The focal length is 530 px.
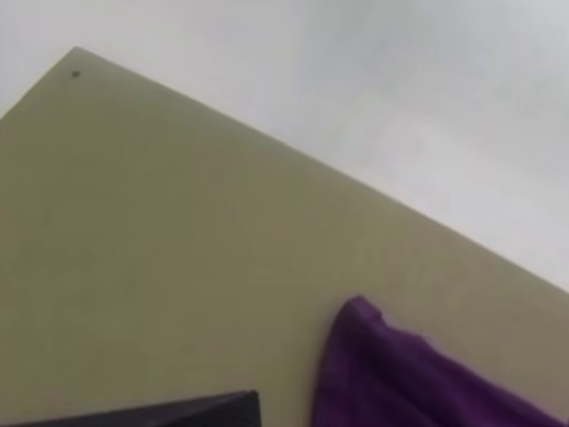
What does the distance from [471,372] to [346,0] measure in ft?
1.020

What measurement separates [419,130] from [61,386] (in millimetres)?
373

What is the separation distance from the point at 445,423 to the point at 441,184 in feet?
0.936

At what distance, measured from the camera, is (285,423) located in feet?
0.913

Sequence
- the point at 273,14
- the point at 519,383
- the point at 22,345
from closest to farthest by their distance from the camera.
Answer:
the point at 22,345 → the point at 519,383 → the point at 273,14

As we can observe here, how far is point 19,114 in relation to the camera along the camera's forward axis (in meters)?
0.356

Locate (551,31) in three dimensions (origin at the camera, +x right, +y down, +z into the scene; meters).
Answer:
(0.199, -0.149, 0.358)

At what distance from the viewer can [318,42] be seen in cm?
46.0

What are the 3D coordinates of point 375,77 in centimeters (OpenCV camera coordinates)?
(7.8, -12.4, 46.2)

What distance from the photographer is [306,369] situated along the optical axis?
299 millimetres

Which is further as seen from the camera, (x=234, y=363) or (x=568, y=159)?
(x=568, y=159)

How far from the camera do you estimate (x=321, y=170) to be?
38.6cm

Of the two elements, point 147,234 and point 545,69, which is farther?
point 545,69

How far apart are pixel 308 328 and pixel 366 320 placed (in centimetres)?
3.6

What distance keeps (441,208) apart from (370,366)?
279 mm

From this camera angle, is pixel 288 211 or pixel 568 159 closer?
pixel 288 211

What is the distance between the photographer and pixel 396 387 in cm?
29.1

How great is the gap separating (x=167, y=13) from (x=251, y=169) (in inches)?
9.39

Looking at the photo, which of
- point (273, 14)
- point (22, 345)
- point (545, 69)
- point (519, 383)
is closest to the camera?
point (22, 345)

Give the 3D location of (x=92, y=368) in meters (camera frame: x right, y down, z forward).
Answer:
(-0.110, 0.081, 0.272)

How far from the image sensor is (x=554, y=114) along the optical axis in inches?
15.95

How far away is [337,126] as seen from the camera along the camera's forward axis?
1.697ft

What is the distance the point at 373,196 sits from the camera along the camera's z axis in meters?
0.384
